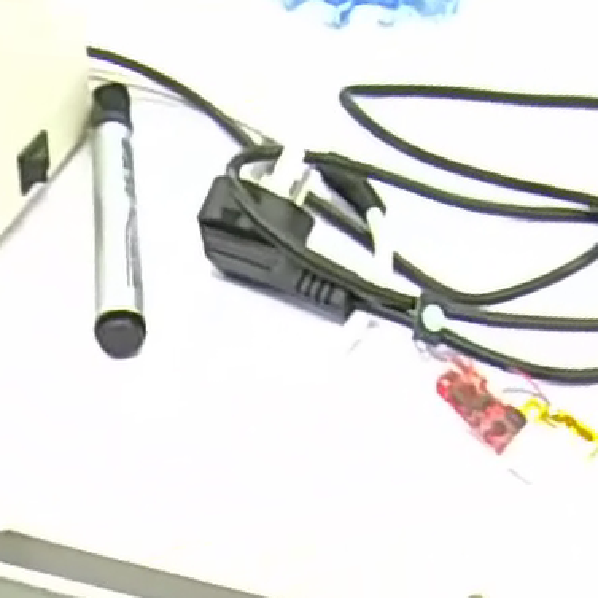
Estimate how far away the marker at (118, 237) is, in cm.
37.1
